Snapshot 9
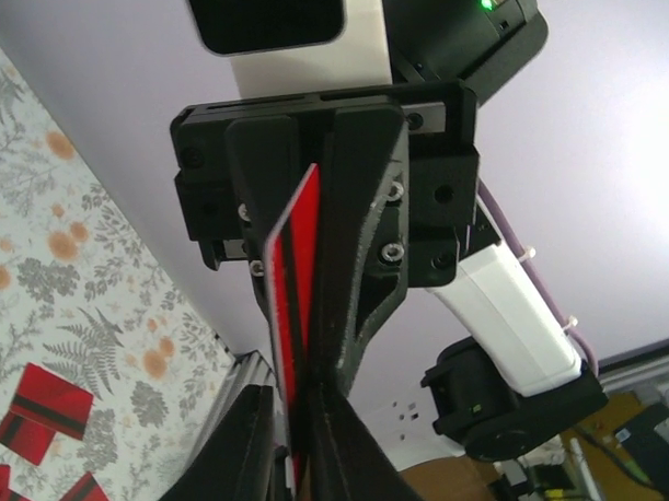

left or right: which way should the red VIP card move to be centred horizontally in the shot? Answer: Right.
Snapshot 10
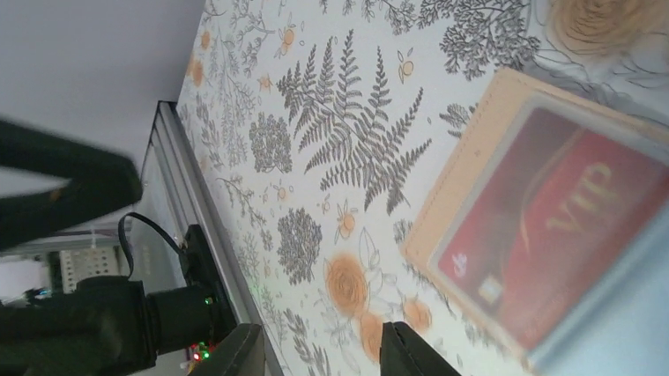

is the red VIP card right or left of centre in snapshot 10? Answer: Right.
